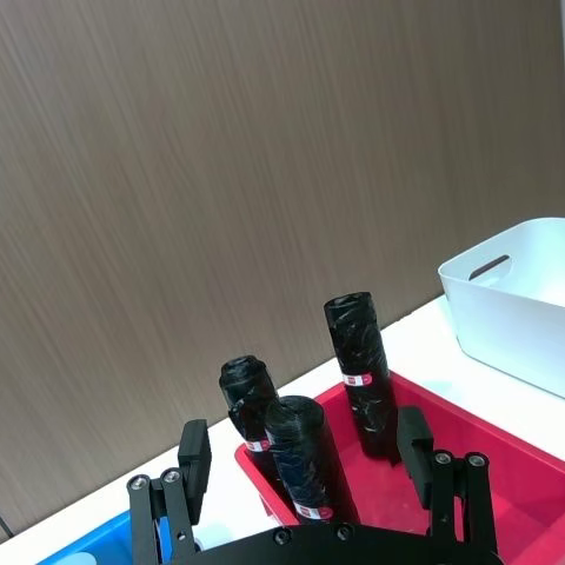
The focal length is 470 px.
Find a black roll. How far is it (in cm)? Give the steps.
Pixel: (310, 467)
Endpoints: (279, 472), (336, 454)
Size in pixels = √((336 − 279)² + (472 − 454)²) = 60 px
True size ≈ 4.0 cm
Depth = focal length × true size ÷ size in pixels = 470 × 4.0 ÷ 60 = 31.3 cm
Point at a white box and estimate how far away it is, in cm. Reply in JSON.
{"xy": [543, 314], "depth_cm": 43.1}
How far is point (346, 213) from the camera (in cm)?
63.6
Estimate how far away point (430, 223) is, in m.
0.706
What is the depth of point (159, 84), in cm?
50.0
